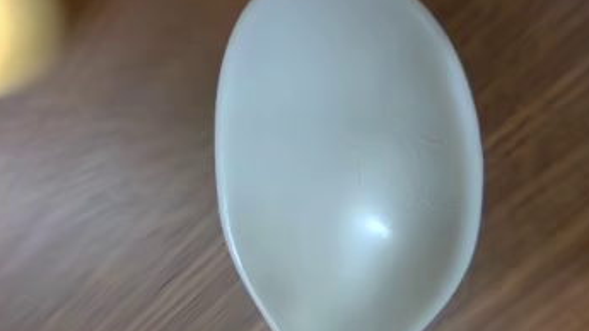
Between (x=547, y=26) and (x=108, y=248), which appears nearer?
(x=547, y=26)

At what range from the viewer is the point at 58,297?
0.408 ft

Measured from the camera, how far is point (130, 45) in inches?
3.96

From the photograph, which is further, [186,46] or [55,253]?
[55,253]

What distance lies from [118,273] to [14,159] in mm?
31

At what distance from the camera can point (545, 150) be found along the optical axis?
0.328 ft

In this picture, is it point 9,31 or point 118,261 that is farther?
point 118,261

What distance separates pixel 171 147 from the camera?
10.8cm

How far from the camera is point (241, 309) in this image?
0.397 feet

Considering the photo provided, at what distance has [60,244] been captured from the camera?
0.119m

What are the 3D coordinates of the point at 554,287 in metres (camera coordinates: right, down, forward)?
(0.055, 0.026, 0.111)

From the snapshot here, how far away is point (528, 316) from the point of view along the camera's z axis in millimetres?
115

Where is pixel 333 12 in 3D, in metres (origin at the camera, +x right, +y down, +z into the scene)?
(0.006, -0.024, 0.089)

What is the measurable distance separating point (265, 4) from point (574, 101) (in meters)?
0.057

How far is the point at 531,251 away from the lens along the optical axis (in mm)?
109

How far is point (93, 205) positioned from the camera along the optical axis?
0.114 metres

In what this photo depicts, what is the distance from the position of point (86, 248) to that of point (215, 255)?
27 millimetres

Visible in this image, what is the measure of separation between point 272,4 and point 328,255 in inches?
1.67

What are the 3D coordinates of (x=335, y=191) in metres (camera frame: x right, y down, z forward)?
(0.007, 0.005, 0.092)

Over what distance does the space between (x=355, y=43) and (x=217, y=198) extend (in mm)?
42
